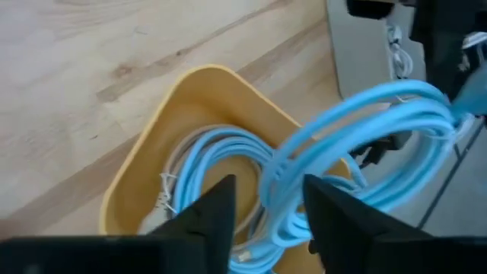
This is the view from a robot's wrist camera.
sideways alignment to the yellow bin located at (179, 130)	7.3 centimeters to the left.
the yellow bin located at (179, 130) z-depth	23.3 centimeters.
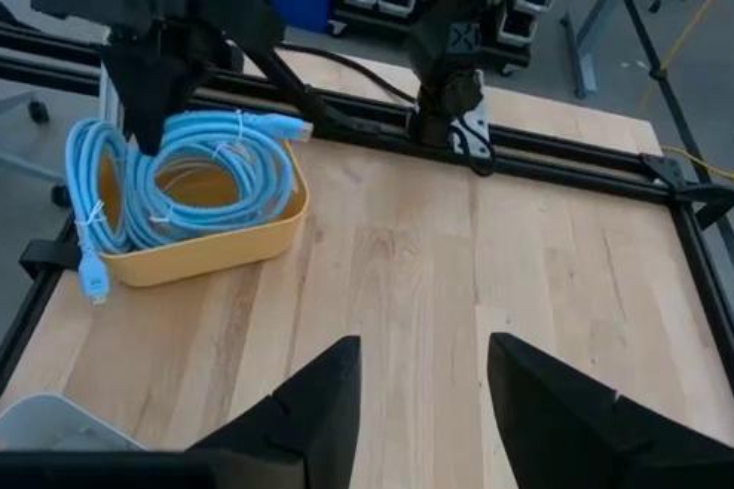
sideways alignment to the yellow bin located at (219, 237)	15.5 centimeters to the left.
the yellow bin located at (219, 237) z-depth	43.7 centimeters.
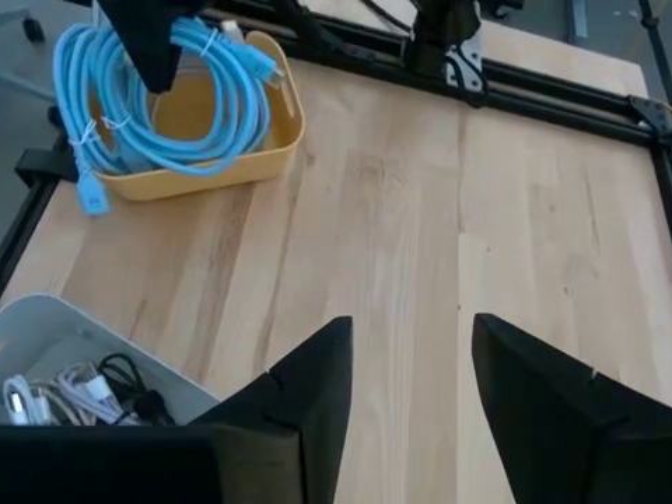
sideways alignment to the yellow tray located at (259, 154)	11.7 centimeters to the left.
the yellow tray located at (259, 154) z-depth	44.4 centimeters.
